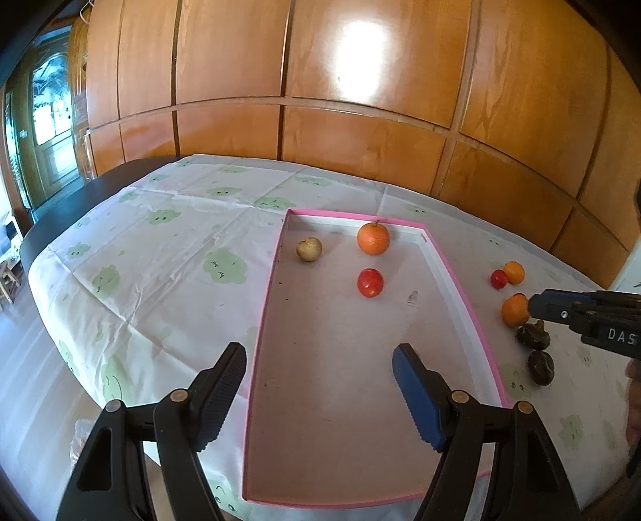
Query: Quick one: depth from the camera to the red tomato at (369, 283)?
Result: It's roughly 22.6 centimetres from the lens.
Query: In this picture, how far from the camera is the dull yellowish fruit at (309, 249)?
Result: Estimated at 25.4 centimetres.
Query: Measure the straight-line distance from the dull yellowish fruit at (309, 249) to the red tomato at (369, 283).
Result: roughly 7.3 centimetres
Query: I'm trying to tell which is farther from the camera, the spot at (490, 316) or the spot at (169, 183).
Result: The spot at (169, 183), by depth.
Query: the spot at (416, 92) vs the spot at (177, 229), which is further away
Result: Probably the spot at (416, 92).
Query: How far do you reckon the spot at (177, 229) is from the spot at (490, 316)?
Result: The distance is about 43.0 centimetres.
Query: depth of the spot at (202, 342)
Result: Maybe 18.6 centimetres.
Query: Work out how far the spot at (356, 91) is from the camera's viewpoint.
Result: Roughly 39.8 centimetres from the viewpoint.
